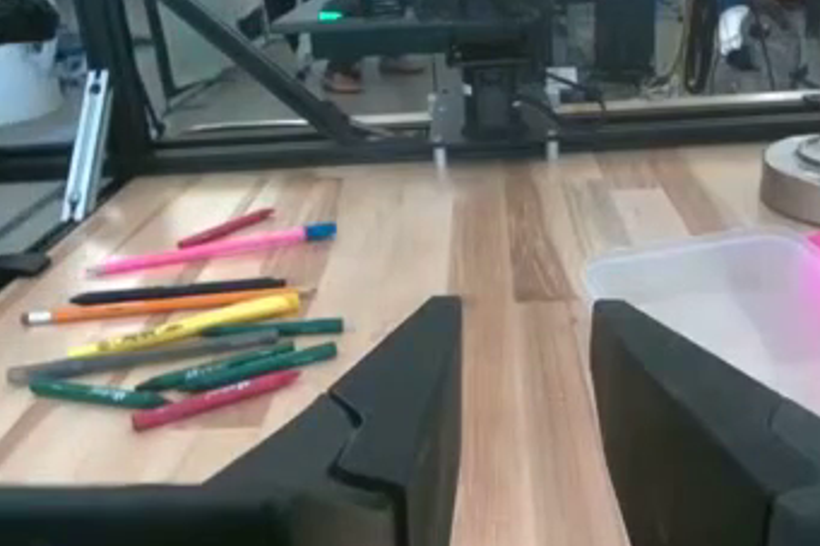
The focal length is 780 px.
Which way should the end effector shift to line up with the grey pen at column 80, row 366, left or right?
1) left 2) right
1
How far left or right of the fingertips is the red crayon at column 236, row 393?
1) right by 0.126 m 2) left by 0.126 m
2
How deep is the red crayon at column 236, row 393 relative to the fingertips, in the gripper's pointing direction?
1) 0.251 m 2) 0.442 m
1
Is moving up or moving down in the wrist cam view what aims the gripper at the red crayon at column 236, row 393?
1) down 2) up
1
